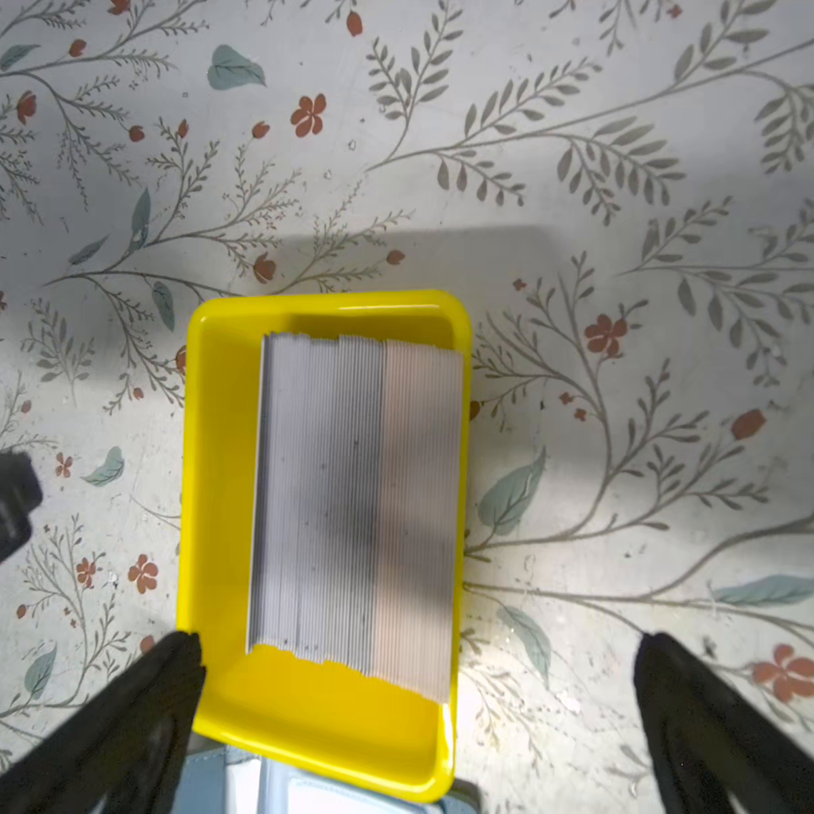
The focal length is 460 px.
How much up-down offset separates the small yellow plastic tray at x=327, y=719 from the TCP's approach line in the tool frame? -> 60 millimetres down
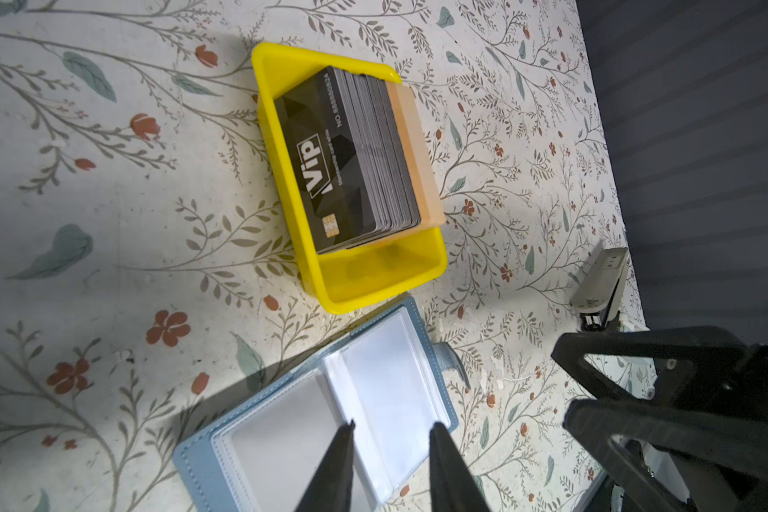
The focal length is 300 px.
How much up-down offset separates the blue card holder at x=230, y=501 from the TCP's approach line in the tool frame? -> 68 millimetres down
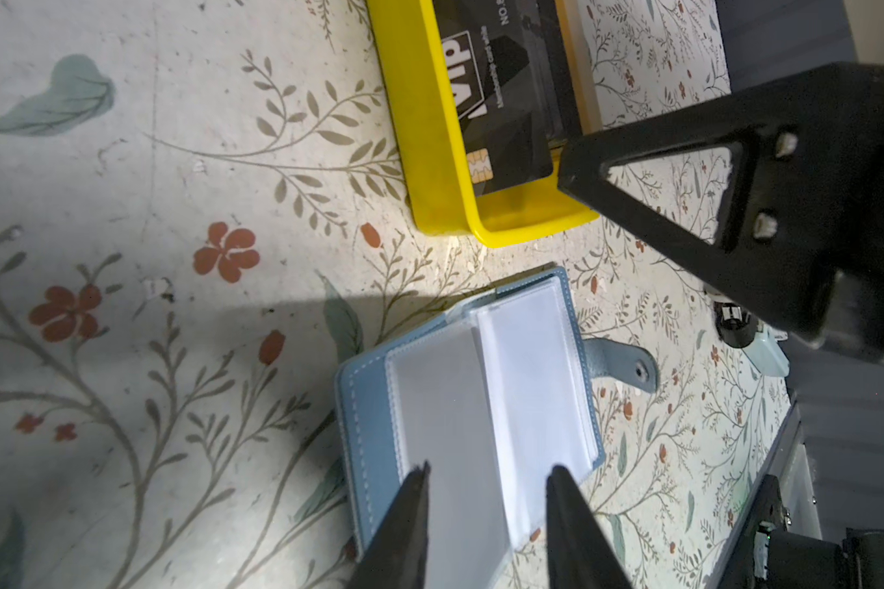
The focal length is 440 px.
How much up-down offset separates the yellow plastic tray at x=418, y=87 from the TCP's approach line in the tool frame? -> 64 millimetres up
